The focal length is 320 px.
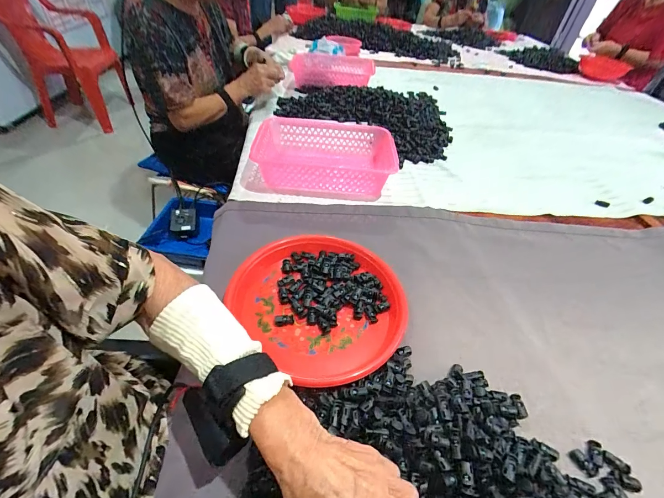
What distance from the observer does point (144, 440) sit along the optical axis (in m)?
0.333

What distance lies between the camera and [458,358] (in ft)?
1.454

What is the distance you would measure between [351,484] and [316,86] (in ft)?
3.755

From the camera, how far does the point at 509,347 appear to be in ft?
1.513

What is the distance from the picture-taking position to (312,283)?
498 millimetres

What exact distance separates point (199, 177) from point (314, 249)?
0.734 meters

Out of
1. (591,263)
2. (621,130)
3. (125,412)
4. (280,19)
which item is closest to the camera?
(125,412)

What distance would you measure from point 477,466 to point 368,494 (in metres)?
0.141

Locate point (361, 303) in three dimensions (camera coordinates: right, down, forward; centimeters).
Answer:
(4.5, 8.3, 48.4)

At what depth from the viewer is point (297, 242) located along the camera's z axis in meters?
0.552

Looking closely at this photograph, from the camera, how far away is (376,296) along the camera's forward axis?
1.627ft

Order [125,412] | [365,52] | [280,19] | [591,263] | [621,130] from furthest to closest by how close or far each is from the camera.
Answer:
[280,19]
[365,52]
[621,130]
[591,263]
[125,412]

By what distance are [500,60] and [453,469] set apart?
210.5 centimetres

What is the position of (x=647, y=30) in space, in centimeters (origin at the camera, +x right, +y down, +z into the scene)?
(160.0, -111.2, 161.9)

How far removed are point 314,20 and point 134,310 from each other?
6.352 ft

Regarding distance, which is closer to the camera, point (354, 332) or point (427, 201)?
point (354, 332)

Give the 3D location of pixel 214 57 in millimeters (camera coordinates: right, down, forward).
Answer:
(-354, -575, 958)

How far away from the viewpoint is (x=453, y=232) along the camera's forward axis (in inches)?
24.51

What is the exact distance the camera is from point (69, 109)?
5.822 ft

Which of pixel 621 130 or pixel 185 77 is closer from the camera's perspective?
pixel 185 77

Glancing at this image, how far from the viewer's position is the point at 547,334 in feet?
1.572

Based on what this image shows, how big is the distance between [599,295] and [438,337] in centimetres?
31.2

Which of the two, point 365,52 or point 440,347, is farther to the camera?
point 365,52
